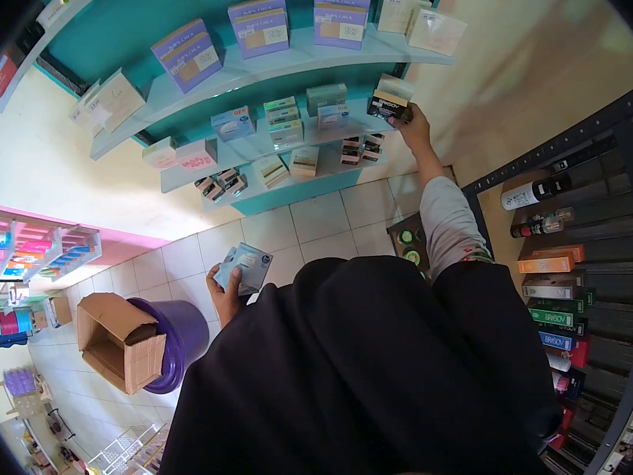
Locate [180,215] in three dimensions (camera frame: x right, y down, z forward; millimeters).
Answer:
(-643, -108, 1024)

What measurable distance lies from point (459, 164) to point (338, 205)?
2.630 ft

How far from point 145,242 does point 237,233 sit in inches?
26.34

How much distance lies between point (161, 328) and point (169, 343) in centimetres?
7.7

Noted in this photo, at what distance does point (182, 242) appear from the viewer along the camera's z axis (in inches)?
53.79

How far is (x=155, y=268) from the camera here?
52.25 inches

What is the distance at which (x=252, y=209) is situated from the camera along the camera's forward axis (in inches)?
51.98

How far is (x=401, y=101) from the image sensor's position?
436 mm

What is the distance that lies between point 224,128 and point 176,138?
0.153m

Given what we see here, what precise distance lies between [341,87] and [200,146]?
1.005 ft

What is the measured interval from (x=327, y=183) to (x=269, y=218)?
0.383 m

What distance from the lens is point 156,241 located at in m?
1.327

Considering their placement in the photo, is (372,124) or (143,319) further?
(143,319)

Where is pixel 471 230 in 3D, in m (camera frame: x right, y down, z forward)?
(0.236, -0.012, 0.318)

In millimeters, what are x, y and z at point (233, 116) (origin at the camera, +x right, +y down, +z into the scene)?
(-166, -240, 421)

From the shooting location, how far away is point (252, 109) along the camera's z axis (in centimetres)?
49.2

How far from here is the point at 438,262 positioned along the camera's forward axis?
1.071ft

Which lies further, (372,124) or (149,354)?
(149,354)

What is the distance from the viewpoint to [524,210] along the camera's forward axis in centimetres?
49.0

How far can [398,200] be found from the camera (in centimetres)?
137.2
